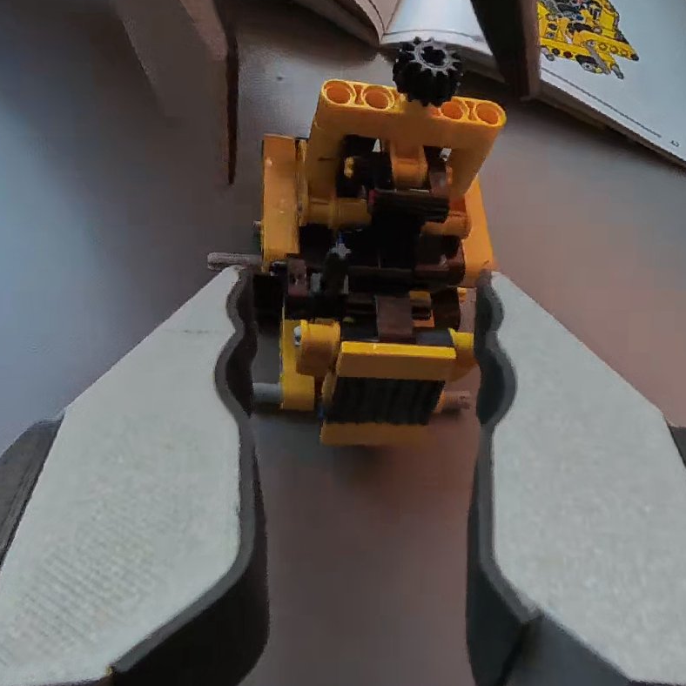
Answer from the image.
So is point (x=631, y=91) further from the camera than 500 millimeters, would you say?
no
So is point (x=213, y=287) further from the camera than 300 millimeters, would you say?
no
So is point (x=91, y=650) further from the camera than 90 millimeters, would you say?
no
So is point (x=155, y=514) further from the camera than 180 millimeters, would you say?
no
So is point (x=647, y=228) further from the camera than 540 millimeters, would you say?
no
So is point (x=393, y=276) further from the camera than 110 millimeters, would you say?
yes
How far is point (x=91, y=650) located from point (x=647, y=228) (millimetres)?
approximately 214 millimeters
